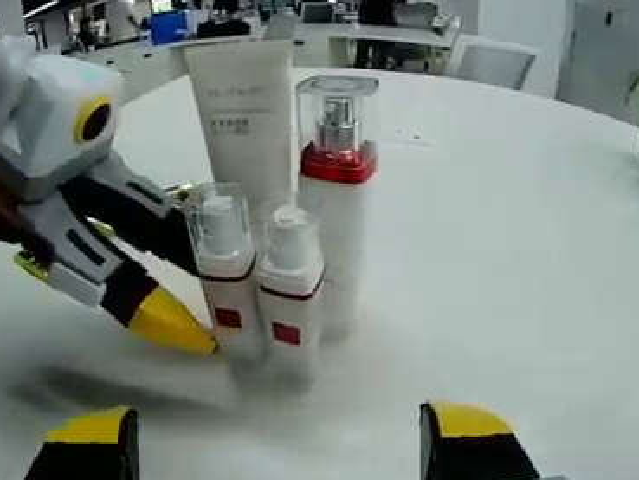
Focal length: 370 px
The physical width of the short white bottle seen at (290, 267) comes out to 3.1 cm.
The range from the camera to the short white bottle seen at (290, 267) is 16.9 cm.
